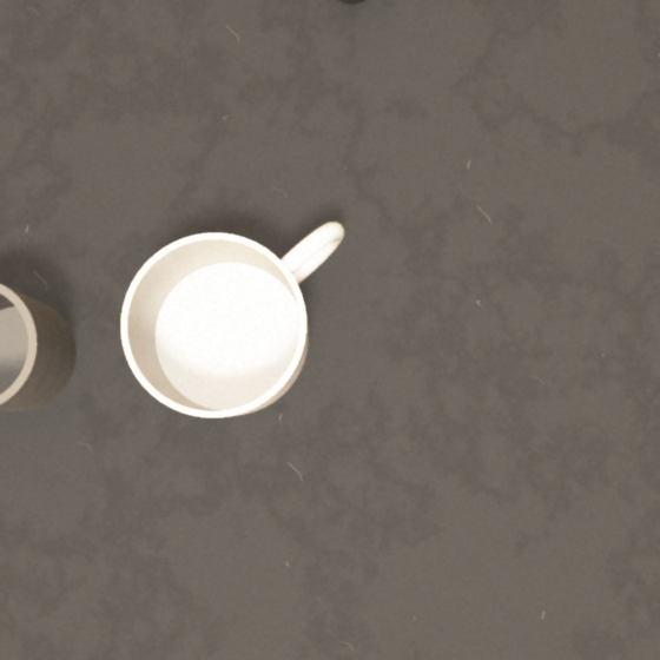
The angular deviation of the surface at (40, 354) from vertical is 0 deg.
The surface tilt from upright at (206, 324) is 90 deg.
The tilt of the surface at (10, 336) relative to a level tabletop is 0 deg.
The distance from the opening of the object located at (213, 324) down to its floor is 71 mm.
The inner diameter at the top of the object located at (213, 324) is 86 mm.
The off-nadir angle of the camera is 5 deg.
